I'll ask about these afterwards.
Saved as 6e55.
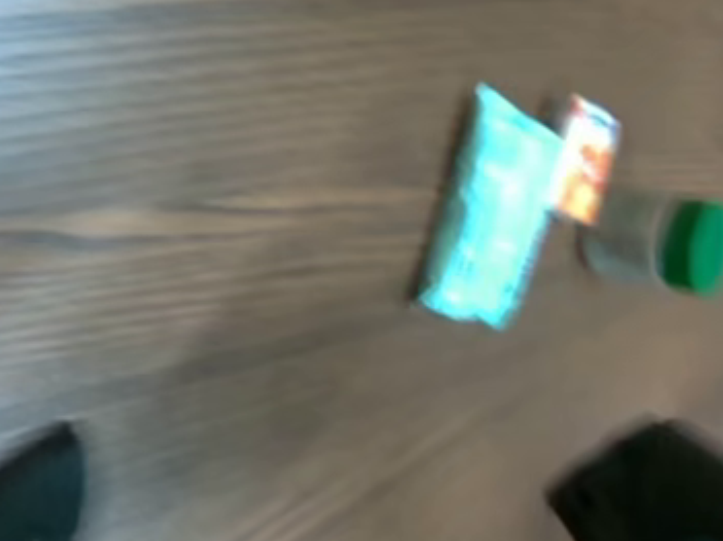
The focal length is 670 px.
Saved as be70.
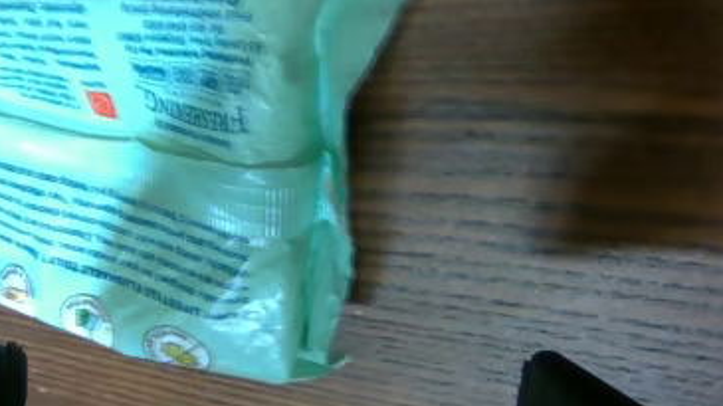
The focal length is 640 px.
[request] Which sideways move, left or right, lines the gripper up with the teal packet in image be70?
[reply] left
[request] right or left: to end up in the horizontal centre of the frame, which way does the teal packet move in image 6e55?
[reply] left
